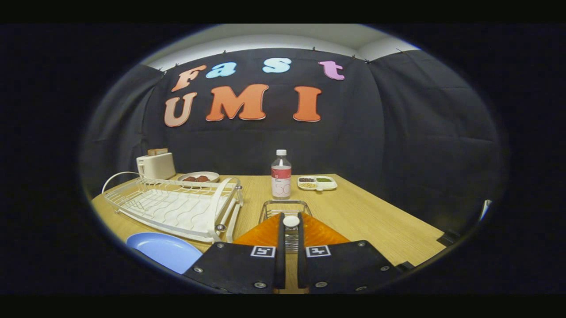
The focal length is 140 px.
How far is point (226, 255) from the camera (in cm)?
6.0
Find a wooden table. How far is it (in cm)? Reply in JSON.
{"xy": [371, 221], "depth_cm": 29.4}
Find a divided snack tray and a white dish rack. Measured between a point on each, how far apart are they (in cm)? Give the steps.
Divided snack tray: pixel (316, 182), depth ≈ 58.9 cm
White dish rack: pixel (177, 205), depth ≈ 30.9 cm
Gap in the image plane ≈ 44.0 cm
Depth gap = 58.9 - 30.9 = 28.0 cm
Total distance = sqrt(gap in the image plane^2 + depth gap^2) = sqrt(44.0^2 + 28.0^2) = 52.2 cm
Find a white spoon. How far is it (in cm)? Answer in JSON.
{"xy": [291, 221], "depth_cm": 11.6}
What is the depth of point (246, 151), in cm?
73.9
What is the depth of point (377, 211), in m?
0.34
